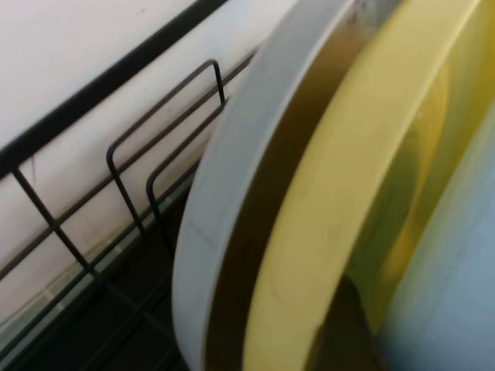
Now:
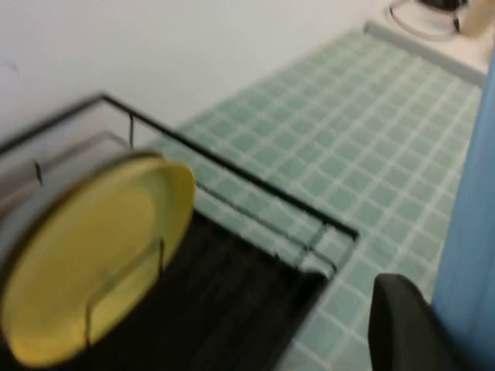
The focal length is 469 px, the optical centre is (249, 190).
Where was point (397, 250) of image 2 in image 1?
out of view
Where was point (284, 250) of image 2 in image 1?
out of view
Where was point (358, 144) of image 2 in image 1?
out of view
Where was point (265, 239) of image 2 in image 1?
out of view
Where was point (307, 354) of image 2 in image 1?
out of view
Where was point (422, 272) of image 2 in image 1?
out of view
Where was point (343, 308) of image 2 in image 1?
out of view
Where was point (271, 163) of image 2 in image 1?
out of view
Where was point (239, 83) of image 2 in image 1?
out of view
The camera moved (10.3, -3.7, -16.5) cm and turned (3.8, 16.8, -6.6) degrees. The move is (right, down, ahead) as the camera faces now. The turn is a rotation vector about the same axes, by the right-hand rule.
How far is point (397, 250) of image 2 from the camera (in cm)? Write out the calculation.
Match in image 1: out of view, so can't triangulate
Estimated depth ≈ 62.3 cm
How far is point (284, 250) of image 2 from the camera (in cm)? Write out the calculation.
Match in image 1: out of view, so can't triangulate
Estimated depth ≈ 58.4 cm
